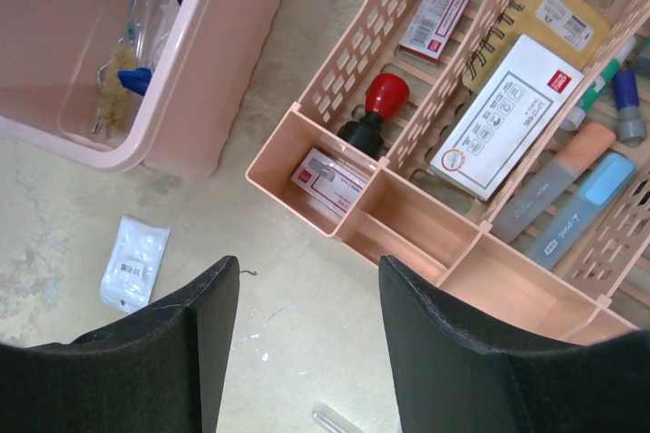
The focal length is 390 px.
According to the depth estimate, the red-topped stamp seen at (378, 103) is 33.6 cm from the camera.
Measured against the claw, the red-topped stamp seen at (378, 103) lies right.
